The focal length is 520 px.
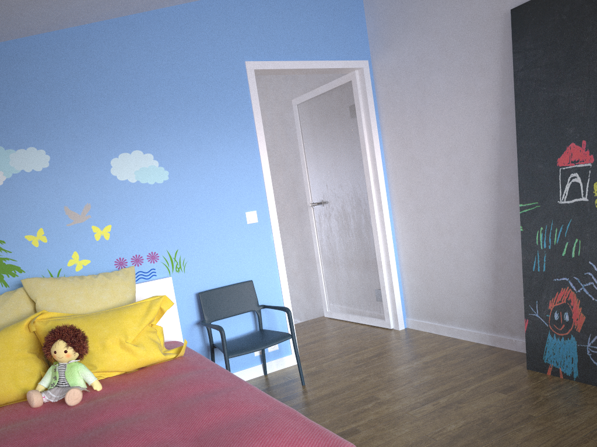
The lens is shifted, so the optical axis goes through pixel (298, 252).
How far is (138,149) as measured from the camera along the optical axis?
124 inches

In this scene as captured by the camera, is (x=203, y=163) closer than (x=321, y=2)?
Yes

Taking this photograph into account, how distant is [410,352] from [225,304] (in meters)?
1.31

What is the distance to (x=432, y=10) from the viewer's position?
3.37 m

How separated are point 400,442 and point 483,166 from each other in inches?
71.3

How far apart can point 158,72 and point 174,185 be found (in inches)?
27.8

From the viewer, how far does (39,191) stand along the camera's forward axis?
9.50 ft

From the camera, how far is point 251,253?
11.6ft

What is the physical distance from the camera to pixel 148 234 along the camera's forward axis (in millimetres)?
3186

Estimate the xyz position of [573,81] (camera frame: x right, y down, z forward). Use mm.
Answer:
(1370, -849, 2572)

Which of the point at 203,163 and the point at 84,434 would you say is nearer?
the point at 84,434

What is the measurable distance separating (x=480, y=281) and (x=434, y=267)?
0.43m

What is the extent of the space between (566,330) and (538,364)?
282mm

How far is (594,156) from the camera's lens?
2.51 metres

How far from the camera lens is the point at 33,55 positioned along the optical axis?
2.87 meters

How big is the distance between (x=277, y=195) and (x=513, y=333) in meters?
3.18

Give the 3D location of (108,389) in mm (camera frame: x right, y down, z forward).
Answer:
(-827, 599, 2250)

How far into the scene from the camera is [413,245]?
3955mm

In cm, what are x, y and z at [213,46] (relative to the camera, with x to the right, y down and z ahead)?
(-56, -134, 337)

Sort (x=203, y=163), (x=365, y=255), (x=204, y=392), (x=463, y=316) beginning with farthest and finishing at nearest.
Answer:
(x=365, y=255) > (x=463, y=316) > (x=203, y=163) > (x=204, y=392)

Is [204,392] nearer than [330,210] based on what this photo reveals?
Yes

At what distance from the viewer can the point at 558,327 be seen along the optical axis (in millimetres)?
2761

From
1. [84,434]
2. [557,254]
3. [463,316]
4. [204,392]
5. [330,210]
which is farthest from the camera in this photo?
[330,210]
